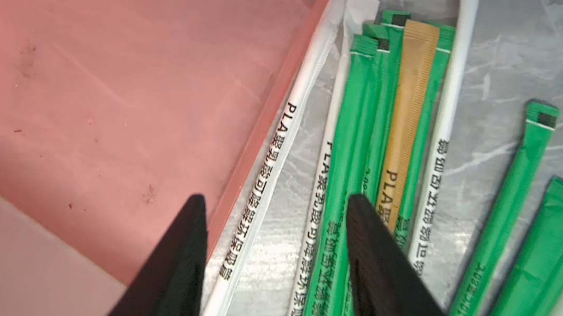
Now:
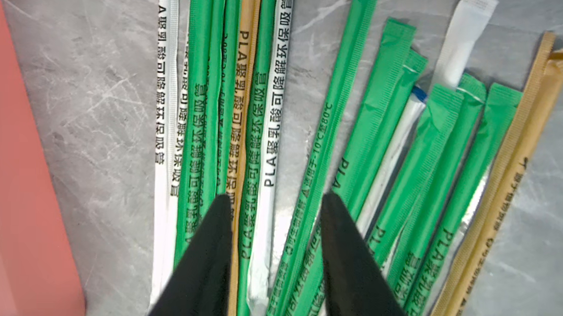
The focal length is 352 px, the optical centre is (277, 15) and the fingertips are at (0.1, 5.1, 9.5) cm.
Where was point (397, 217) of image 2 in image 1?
out of view
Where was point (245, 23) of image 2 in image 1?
[394, 164]
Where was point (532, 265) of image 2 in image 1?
out of view
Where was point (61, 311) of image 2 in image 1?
out of view
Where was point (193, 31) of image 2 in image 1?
[333, 162]
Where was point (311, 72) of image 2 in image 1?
[457, 220]
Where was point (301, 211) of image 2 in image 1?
out of view
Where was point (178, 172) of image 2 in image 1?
[298, 312]
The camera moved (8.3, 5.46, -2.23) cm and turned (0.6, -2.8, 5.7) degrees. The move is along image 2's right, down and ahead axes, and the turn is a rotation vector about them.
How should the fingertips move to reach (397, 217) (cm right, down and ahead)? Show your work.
In image 1: out of view, so can't triangulate
Estimated depth ~ 16.2 cm
Right of the camera ~ 5.6 cm
Down from the camera ~ 8.7 cm
Offset = (right, down, depth) - fingertips = (5.6, 8.7, 16.2) - (0.1, 5.1, 9.5) = (5.5, 3.6, 6.7) cm
Between the fingers? no
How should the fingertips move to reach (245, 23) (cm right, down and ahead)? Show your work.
In image 1: (394, 164)
Lens distortion: small
Corrected for the turn = (394, 164) rotated by (-0.6, 2.8, -5.7) degrees = (429, 158)
Disparity in x = 429 - 245 = 184 px
Pixels from centre = 429 - 277 = 152 px
Depth = (focal length * move right - pixels from centre * move ahead) / disparity = (352 * 8.3 - 152 * (-2.23)) / 184 = (2921.6 - (-338.96)) / 184 = 3260.56 / 184 = 17.7 cm
Right of the camera = (x - centre x) * depth / focal length = (245 - 277) * 17.7 / 352 = -1.6 cm
Down from the camera = (y - centre y) * depth / focal length = (23 - 15) * 17.7 / 352 = 0.4 cm
Offset = (right, down, depth) - fingertips = (-1.6, 0.4, 17.7) - (0.1, 5.1, 9.5) = (-1.7, -4.7, 8.2) cm
Between the fingers? no
